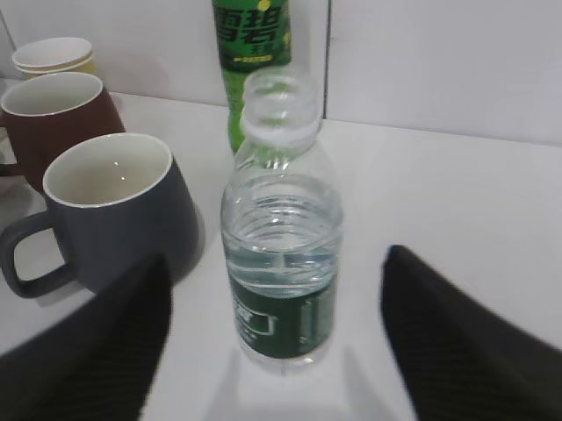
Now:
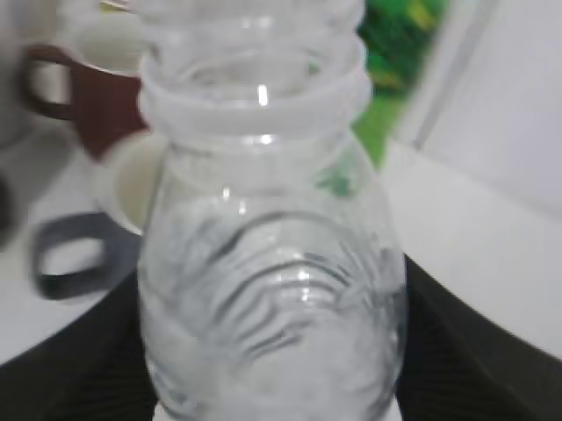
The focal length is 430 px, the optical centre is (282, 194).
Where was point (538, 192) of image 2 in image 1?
[424, 109]
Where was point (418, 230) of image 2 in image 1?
[331, 167]
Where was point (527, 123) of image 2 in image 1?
[389, 57]
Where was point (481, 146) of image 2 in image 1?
[367, 90]
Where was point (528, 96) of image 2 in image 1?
[380, 35]
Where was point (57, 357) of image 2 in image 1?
on the gripper
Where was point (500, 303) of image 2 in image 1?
[409, 196]
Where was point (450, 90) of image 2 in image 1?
[325, 55]
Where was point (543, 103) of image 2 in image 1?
[393, 36]
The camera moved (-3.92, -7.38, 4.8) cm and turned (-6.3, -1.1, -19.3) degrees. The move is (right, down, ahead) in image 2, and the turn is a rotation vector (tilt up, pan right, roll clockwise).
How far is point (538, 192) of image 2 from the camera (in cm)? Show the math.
Same point in image 1: (424, 109)
Lens distortion: small
Corrected for the turn = (424, 109) rotated by (6.3, 1.1, 19.3) degrees = (465, 114)
Parallax in y = 114 - 192 = -78 px
Pixels from centre = 114 - 194 = -80 px
Depth = (focal length * move down - pixels from centre * move ahead) / parallax = (430 * (-7.38) - (-80) * 4.8) / (-78) = (-3173.4 - (-384)) / (-78) = -2789.4 / (-78) = 35.8 cm
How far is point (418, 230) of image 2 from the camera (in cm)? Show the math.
Same point in image 1: (331, 167)
Lens distortion: small
Corrected for the turn = (331, 167) rotated by (6.3, 1.1, 19.3) degrees = (354, 139)
Parallax in y = 139 - 230 = -91 px
Pixels from centre = 139 - 194 = -55 px
Depth = (focal length * move down - pixels from centre * move ahead) / parallax = (430 * (-7.38) - (-55) * 4.8) / (-91) = (-3173.4 - (-264)) / (-91) = -2909.4 / (-91) = 32.0 cm
